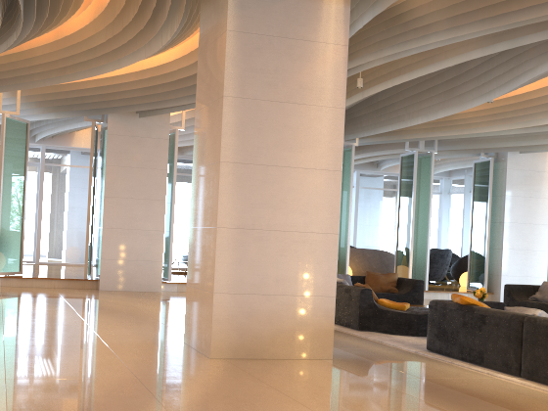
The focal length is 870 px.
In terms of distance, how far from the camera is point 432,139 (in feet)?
61.2

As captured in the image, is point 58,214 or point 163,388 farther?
point 58,214

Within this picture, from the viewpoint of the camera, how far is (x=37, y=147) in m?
24.4

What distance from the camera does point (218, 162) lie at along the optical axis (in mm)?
8326

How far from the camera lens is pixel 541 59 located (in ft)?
36.4

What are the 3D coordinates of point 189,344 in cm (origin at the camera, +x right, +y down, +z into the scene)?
(-89, 147, 910)

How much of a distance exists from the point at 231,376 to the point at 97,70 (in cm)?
727

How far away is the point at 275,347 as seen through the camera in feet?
27.5

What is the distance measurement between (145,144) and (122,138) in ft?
1.52

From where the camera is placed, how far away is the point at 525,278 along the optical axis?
66.6ft

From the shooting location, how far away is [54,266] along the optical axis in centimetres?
2300

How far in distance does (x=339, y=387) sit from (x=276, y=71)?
3194mm

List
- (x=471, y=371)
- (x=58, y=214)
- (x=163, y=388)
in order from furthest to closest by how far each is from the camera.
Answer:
(x=58, y=214)
(x=471, y=371)
(x=163, y=388)

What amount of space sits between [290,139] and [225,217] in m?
1.00

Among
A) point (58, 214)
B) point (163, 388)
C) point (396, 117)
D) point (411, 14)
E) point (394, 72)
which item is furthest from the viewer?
point (58, 214)

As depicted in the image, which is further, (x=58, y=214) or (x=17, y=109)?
(x=58, y=214)

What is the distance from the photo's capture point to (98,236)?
59.1 feet

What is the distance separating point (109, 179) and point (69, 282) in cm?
221

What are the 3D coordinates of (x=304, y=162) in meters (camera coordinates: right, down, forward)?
(0.30, -0.42, 8.53)

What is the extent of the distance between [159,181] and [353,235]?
10.6 meters

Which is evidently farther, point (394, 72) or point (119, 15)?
point (394, 72)

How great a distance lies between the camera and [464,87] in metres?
13.8

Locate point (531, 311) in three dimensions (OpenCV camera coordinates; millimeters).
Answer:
(2468, 1016, 8226)
